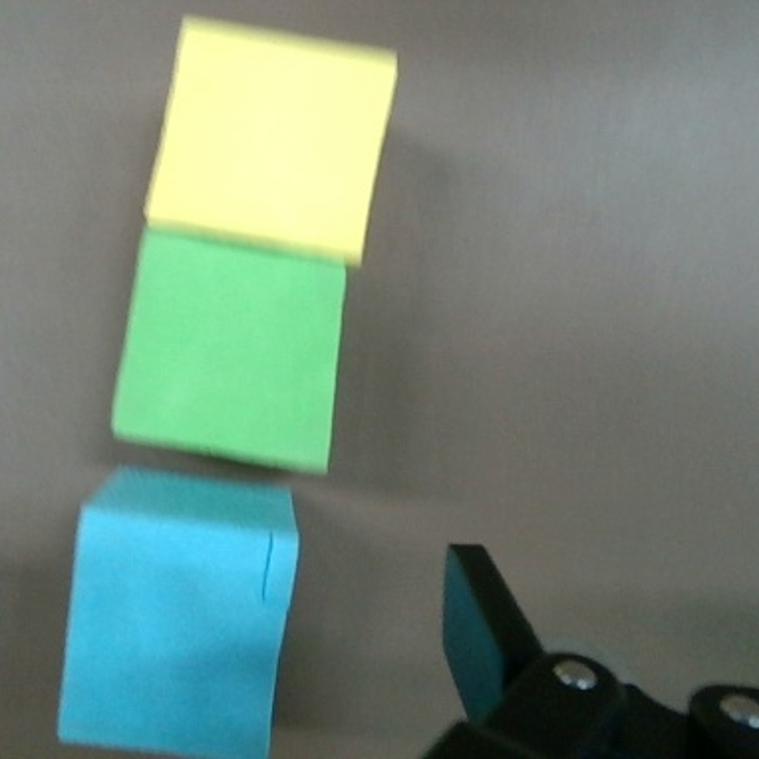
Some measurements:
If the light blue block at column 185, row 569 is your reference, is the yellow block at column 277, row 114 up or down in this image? up
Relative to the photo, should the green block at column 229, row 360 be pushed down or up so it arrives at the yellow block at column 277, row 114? up
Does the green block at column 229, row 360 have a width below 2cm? no
